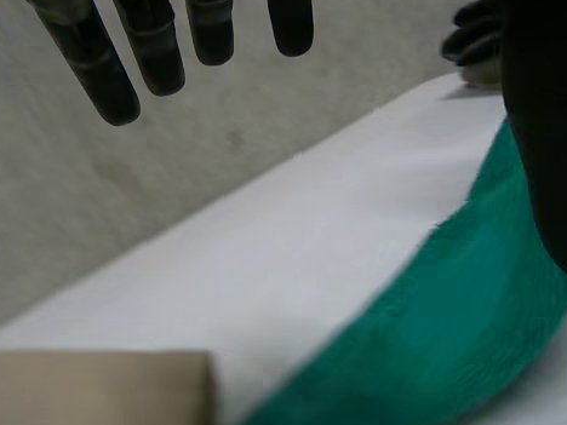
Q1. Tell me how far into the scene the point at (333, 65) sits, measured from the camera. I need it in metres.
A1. approximately 0.82 metres

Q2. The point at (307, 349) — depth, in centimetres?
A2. approximately 26 centimetres

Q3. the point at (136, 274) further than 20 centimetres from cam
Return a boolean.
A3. true

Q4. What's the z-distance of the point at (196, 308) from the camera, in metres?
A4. approximately 0.37 metres

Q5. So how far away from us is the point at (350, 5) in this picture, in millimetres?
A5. approximately 832 millimetres

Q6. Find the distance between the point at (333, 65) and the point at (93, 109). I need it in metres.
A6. approximately 0.40 metres

